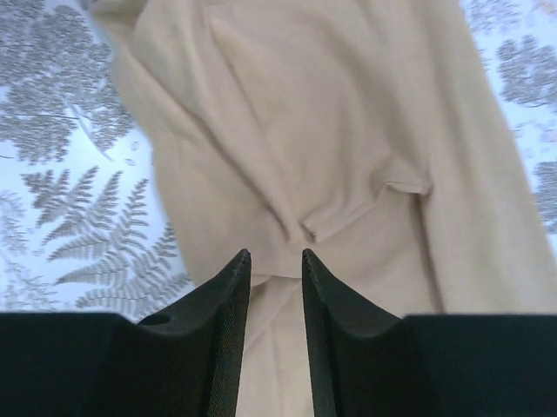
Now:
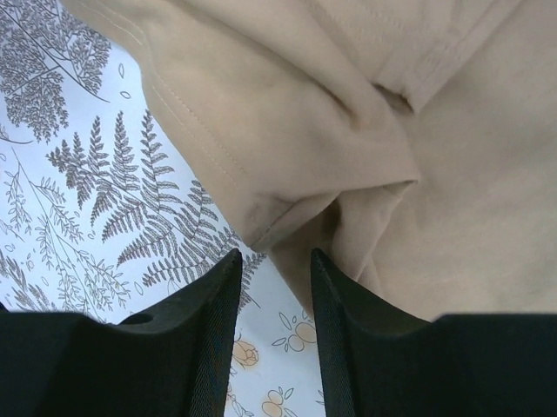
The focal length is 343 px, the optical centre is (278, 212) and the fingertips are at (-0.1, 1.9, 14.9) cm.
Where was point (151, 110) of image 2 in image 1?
[156, 185]
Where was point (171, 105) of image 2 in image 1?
[180, 192]
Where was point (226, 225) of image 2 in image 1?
[175, 275]
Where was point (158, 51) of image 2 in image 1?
[186, 159]
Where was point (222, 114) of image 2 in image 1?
[211, 208]
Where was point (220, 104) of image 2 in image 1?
[212, 202]
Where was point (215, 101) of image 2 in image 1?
[209, 199]
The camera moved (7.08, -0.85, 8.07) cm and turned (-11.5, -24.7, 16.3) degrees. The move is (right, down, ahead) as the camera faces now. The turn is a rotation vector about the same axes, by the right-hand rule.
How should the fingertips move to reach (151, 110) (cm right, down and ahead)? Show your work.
In image 1: (156, 185)
Lens distortion: small
Corrected for the turn = (156, 185) rotated by (11.5, 24.7, -16.3) degrees = (294, 131)
Disparity in x = 294 - 151 = 143 px
Pixels from centre = 294 - 278 = 16 px
Depth = (focal length * move right - pixels from centre * move ahead) / disparity = (343 * 7.08 - 16 * 8.07) / 143 = (2428.44 - 129.12) / 143 = 2299.32 / 143 = 16.1 cm
Right of the camera = (x - centre x) * depth / focal length = (151 - 278) * 16.1 / 343 = -6.0 cm
Down from the camera = (y - centre y) * depth / focal length = (110 - 212) * 16.1 / 343 = -4.8 cm
From the fingertips = (right, down, depth) - fingertips = (-6.0, -4.8, 16.1) - (-0.1, 1.9, 14.9) = (-5.9, -6.7, 1.2) cm
Would closing now pinch that exact spot? no
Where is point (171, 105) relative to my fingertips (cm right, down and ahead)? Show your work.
In image 1: (180, 192)
Lens distortion: small
Corrected for the turn = (180, 192) rotated by (11.5, 24.7, -16.3) degrees = (317, 130)
Disparity in x = 317 - 171 = 146 px
Pixels from centre = 317 - 278 = 39 px
Depth = (focal length * move right - pixels from centre * move ahead) / disparity = (343 * 7.08 - 39 * 8.07) / 146 = (2428.44 - 314.73) / 146 = 2113.71 / 146 = 14.5 cm
Right of the camera = (x - centre x) * depth / focal length = (171 - 278) * 14.5 / 343 = -4.5 cm
Down from the camera = (y - centre y) * depth / focal length = (105 - 212) * 14.5 / 343 = -4.5 cm
From the fingertips = (right, down, depth) - fingertips = (-4.5, -4.5, 14.5) - (-0.1, 1.9, 14.9) = (-4.4, -6.4, -0.4) cm
Would closing now pinch that exact spot? no
